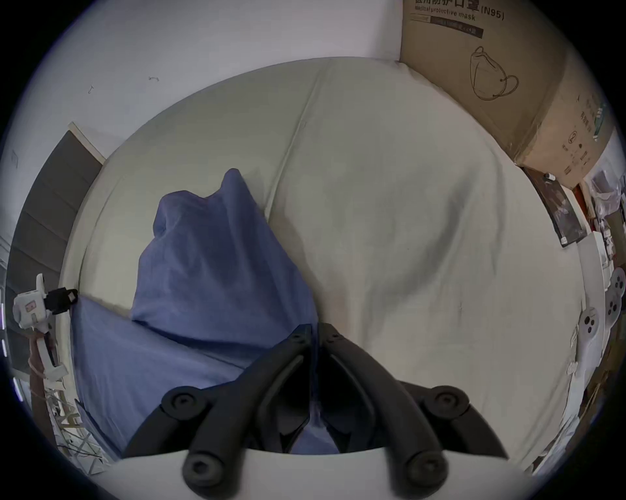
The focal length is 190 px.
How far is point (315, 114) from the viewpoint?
21.9 centimetres

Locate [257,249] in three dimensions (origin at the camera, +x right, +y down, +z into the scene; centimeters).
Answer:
(-4.5, -0.1, 14.7)

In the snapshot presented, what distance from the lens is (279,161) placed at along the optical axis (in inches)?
7.32

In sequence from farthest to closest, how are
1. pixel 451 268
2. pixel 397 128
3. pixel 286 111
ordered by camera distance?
1. pixel 286 111
2. pixel 397 128
3. pixel 451 268

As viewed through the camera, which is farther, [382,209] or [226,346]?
[382,209]

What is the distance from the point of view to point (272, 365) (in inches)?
2.55

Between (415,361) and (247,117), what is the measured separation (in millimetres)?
378

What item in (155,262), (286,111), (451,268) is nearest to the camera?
(451,268)

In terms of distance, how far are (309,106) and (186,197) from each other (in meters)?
0.223

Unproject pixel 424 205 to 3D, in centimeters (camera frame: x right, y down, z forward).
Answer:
(10.3, -4.1, 14.8)

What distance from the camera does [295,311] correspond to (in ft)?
0.420

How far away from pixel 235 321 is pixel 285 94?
0.370 metres

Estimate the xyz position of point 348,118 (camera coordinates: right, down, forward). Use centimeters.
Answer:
(4.8, -17.9, 20.8)

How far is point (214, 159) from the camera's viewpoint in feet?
0.680

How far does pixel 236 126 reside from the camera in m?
0.234

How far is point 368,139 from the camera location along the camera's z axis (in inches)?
7.35

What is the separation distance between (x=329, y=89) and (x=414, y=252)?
330 millimetres

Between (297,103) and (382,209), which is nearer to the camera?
(382,209)

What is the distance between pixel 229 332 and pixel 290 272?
6.9 cm

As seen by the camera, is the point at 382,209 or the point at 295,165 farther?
the point at 295,165

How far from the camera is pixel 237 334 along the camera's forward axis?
0.410 feet

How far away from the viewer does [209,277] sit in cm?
13.5

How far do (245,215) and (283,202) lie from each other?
36 mm
